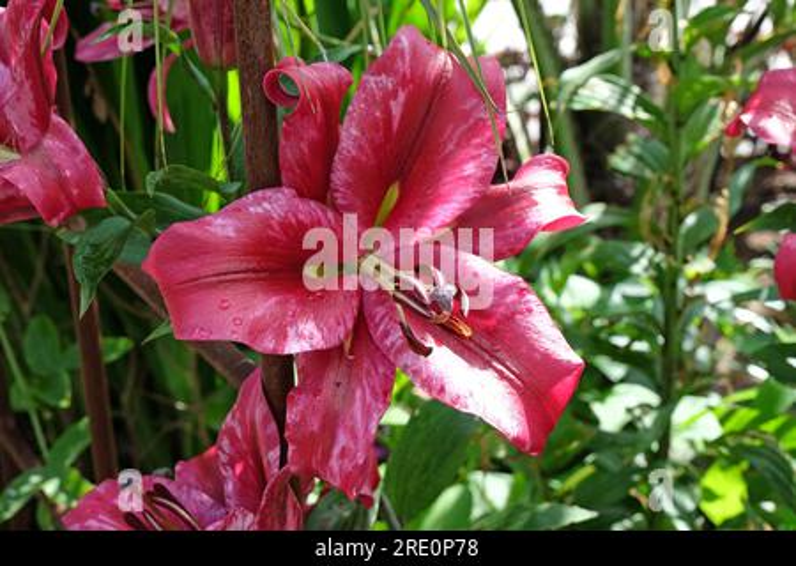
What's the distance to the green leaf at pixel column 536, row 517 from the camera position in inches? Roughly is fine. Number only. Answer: 40
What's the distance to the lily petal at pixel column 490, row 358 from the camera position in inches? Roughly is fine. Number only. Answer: 28
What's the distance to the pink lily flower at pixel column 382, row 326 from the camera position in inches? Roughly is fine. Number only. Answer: 28
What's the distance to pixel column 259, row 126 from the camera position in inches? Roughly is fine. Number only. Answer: 28
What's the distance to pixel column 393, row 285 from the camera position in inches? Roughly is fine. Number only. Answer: 29
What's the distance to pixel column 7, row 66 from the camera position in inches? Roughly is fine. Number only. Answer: 29
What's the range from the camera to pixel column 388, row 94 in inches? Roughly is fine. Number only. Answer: 28
